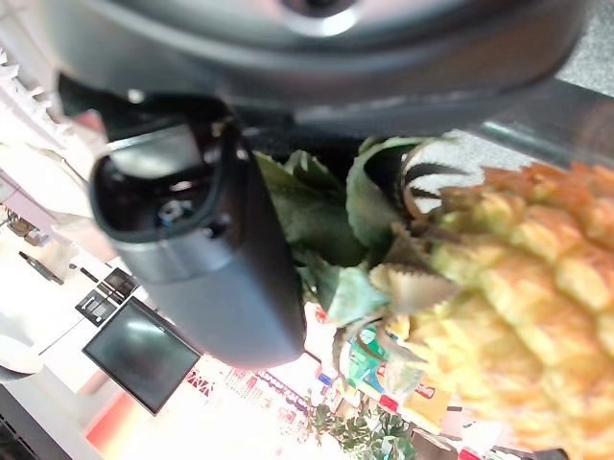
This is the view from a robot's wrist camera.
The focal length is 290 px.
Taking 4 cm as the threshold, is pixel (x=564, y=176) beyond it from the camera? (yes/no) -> yes
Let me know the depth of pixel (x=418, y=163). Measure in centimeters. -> 9.7
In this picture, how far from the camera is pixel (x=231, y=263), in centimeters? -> 6.1
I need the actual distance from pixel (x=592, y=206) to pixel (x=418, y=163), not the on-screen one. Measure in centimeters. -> 5.0
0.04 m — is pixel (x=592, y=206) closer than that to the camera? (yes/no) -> no
